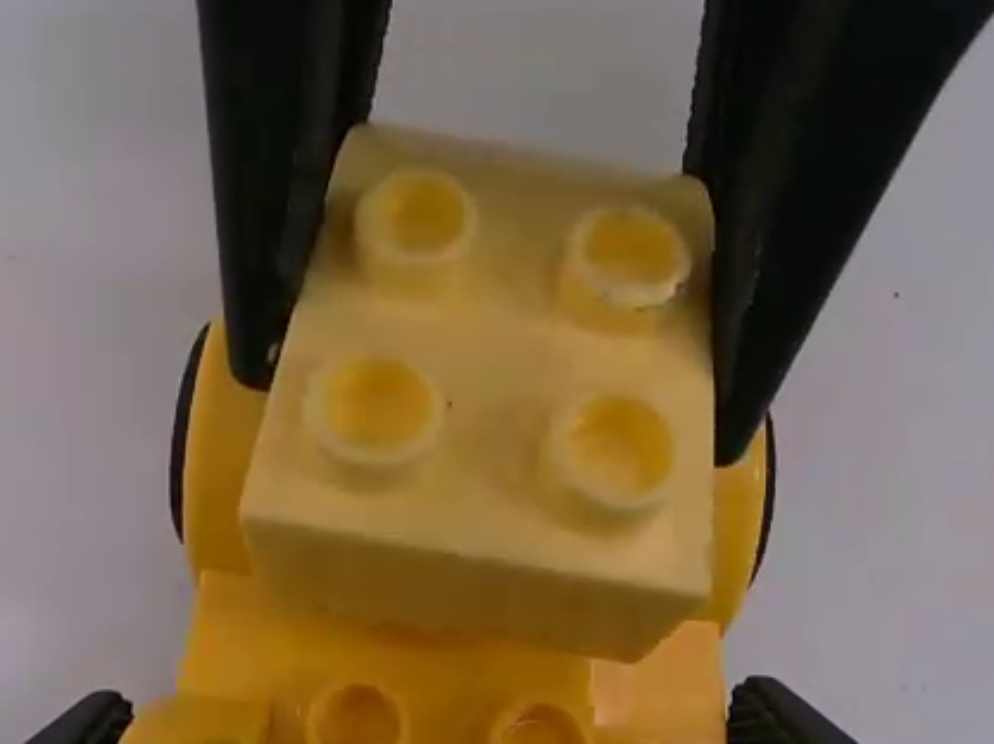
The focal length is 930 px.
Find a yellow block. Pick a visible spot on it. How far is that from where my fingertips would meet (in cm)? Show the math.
Where the fingertips would meet: pixel (429, 738), depth ≈ 9.5 cm
Yellow block: pixel (481, 462), depth ≈ 7.4 cm
Ahead = object depth - fingertip depth = 7.4 - 9.5 = -2.1 cm
Right of the fingertips ≈ 0.4 cm
Down from the fingertips ≈ -3.0 cm
Total distance = √(ahead² + right² + down²) = √((-2.1)² + 0.4² + (-3.0)²) = 3.7 cm
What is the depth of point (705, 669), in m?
0.094
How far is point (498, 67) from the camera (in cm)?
15.5
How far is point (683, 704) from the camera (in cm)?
9.2
